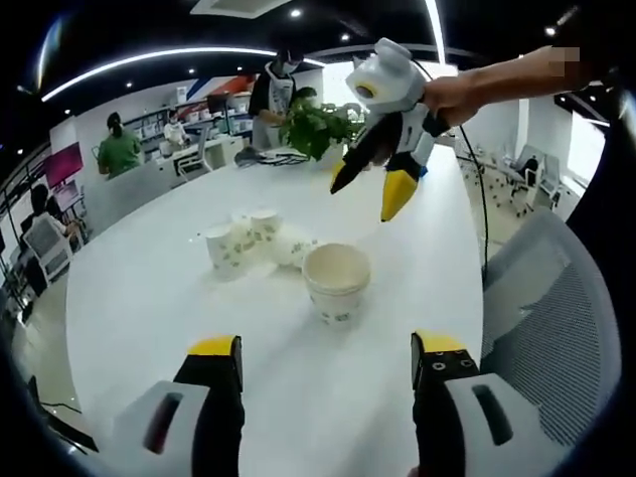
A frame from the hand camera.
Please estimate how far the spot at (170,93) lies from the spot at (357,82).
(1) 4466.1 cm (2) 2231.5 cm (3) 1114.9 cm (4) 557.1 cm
4
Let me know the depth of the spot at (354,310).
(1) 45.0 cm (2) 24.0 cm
2
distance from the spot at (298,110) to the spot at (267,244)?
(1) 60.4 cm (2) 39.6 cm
1
